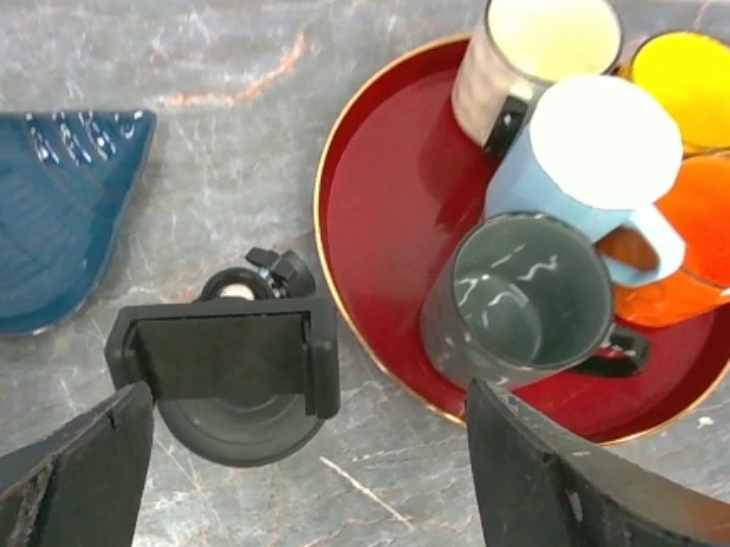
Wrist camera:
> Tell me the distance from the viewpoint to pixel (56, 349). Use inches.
15 in
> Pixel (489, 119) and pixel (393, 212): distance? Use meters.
0.09 m
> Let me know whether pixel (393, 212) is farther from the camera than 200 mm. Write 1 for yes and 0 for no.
1
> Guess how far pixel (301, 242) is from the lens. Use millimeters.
442 mm
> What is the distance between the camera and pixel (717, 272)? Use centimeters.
43 cm
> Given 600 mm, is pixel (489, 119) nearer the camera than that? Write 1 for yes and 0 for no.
1
